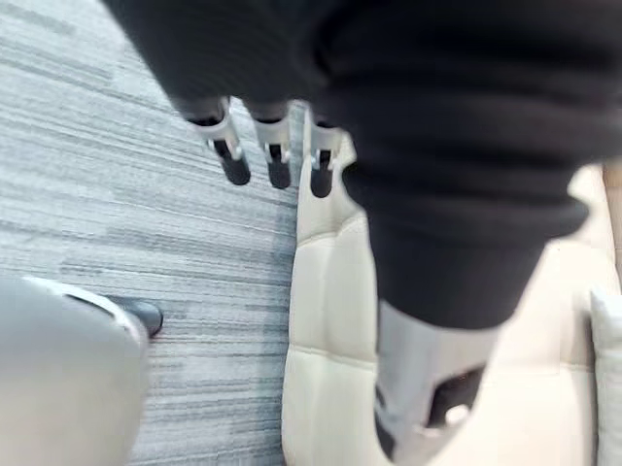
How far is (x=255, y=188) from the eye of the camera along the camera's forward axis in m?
0.615

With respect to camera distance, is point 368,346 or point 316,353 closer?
point 368,346

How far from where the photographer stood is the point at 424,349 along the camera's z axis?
0.069m

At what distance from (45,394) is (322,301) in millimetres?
343

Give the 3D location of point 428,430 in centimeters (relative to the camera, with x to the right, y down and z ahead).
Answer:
(3.2, 5.4, 8.4)

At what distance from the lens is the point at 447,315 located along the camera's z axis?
0.063 m

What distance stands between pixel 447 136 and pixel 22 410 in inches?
7.47

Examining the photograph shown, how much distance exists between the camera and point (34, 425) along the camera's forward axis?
0.127m

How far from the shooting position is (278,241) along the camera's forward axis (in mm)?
619

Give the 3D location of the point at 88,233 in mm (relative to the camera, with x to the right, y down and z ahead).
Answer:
(-377, -15, 483)

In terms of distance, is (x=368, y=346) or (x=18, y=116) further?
(x=18, y=116)

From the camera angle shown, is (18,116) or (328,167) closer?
(328,167)

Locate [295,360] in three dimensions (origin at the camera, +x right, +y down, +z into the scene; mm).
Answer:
(-37, 198, 491)

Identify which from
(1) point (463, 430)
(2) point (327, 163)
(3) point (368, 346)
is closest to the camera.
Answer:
(2) point (327, 163)

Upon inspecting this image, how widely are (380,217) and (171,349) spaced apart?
0.551m

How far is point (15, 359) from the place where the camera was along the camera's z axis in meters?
0.127

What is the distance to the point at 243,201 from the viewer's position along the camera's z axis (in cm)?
60.0

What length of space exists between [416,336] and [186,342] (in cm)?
53.7

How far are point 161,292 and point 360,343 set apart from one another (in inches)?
14.10

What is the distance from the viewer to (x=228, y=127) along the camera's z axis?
0.128 metres

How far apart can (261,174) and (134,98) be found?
26.6 centimetres

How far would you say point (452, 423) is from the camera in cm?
8.2

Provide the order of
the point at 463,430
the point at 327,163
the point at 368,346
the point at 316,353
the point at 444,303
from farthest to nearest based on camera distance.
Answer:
the point at 316,353 → the point at 368,346 → the point at 463,430 → the point at 327,163 → the point at 444,303
